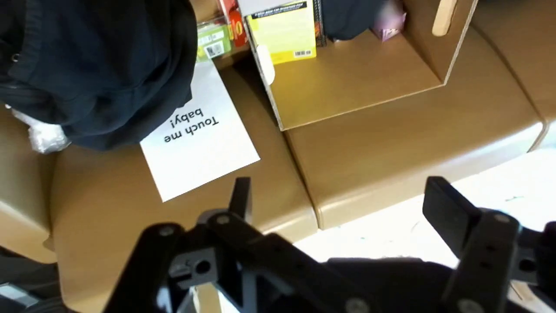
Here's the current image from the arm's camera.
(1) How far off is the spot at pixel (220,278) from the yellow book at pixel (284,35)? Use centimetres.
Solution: 69.3
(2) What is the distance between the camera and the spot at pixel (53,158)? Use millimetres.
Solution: 831
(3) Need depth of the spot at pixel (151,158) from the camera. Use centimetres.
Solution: 73.4
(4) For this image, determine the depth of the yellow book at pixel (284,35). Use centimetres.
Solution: 72.9
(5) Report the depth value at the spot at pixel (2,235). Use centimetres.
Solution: 69.5
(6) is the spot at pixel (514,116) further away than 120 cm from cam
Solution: no
